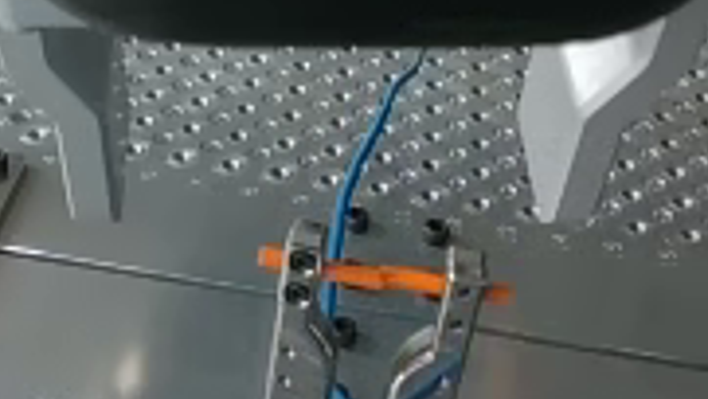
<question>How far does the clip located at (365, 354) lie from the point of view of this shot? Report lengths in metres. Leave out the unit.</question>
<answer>0.402</answer>
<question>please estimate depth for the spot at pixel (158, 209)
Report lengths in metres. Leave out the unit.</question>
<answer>0.445</answer>
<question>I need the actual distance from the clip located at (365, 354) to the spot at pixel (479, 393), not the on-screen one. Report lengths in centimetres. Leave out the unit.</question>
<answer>3.9</answer>
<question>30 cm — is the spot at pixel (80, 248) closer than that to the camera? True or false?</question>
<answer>False.</answer>
